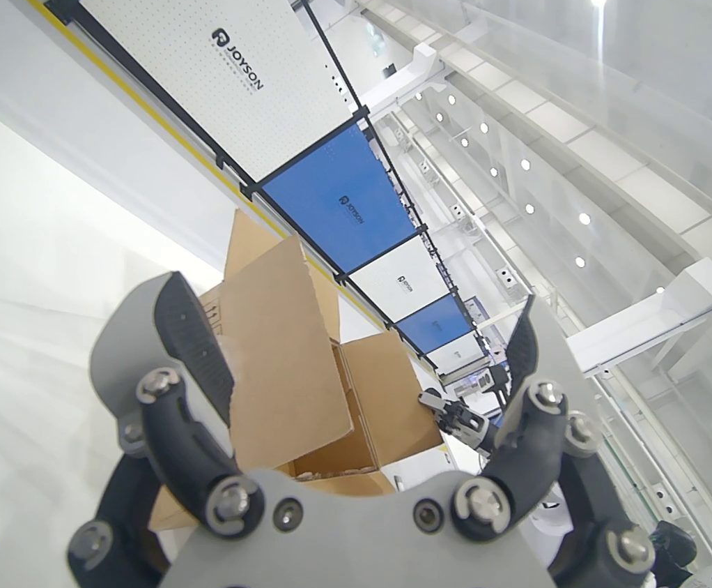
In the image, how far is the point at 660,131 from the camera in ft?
21.73

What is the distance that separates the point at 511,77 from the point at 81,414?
11781 millimetres

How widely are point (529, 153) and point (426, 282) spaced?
24.384ft

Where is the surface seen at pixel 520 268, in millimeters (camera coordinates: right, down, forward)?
(4922, -768, 9829)

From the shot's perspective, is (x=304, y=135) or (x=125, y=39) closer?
(x=125, y=39)

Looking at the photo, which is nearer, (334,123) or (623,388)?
(334,123)

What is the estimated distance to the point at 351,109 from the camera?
242.4 centimetres

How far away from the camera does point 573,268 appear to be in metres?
9.34

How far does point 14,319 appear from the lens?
0.33 m

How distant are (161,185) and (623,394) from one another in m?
11.46

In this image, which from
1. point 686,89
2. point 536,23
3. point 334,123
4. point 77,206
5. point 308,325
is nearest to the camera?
point 308,325

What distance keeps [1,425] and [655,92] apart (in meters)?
9.84

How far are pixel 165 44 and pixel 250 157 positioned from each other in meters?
0.84

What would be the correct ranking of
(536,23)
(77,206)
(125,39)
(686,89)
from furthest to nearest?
(536,23) > (686,89) > (125,39) > (77,206)

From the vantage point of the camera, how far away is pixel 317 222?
3.11 meters

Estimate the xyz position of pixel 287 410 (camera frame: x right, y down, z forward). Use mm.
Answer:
(-64, 109, 314)

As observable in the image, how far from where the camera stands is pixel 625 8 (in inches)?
220.04

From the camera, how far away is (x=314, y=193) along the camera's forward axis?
2875mm

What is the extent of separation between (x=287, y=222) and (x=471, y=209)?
28.058 ft

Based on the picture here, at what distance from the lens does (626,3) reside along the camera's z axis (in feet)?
18.08

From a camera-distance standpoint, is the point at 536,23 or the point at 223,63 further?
the point at 536,23

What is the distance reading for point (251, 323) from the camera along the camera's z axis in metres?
0.38

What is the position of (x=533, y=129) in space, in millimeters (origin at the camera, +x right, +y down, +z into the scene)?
(4995, -4639, 9005)
